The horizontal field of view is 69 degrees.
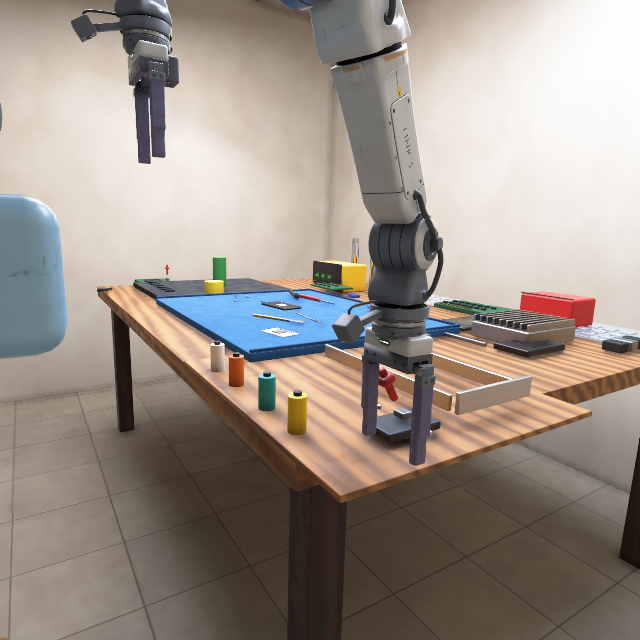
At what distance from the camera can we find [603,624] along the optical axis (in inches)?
47.90

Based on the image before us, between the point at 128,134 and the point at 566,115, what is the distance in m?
2.253

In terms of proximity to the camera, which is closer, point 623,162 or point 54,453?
point 623,162

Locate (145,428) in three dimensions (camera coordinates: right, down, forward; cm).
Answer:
(-86.3, 53.7, 230.3)

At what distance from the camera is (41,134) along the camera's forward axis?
2.450 meters

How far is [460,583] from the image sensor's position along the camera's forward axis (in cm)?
134.5

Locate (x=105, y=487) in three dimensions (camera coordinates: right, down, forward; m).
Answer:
(-0.820, 0.641, 1.781)

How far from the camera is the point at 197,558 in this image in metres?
1.416

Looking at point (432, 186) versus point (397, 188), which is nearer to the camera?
point (397, 188)

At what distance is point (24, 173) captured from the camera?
8.007 ft

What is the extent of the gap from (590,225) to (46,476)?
2397 mm

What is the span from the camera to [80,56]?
2.480 metres

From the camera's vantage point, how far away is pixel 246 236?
315.7 cm

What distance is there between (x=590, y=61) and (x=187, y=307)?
181.5 centimetres

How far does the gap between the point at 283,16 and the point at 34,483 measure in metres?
3.003

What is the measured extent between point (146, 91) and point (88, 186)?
2.190 m

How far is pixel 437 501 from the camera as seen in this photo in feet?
5.742

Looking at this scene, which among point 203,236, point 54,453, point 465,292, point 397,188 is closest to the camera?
point 397,188

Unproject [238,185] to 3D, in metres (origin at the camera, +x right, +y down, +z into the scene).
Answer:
(-0.536, -0.885, 3.064)

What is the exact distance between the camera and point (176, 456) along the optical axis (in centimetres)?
203.4

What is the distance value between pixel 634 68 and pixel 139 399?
2766 mm

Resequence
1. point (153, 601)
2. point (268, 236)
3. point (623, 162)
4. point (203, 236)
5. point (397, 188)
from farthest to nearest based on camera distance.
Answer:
point (268, 236) → point (203, 236) → point (623, 162) → point (153, 601) → point (397, 188)

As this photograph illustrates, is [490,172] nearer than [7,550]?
No
